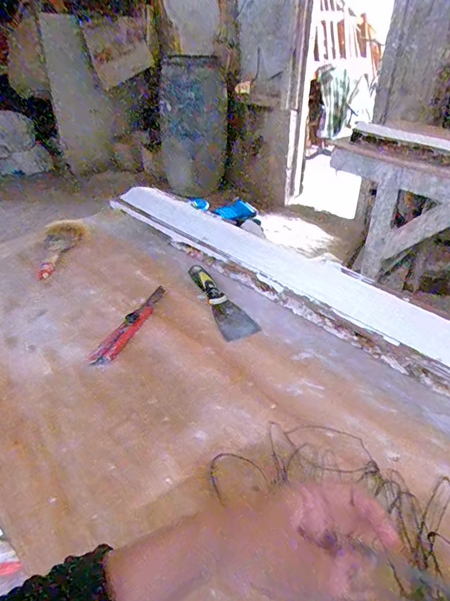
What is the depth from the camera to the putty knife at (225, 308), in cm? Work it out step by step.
Edges: (189, 268), (253, 334)
Physical size across the view ≈ 15.3 cm
Apparent size = √((253 − 189)² + (334 − 268)²) = 92 px
Focal length ≈ 400 px
Depth = focal length × physical size / apparent size = 400 × 15.3 / 92 = 66.5 cm
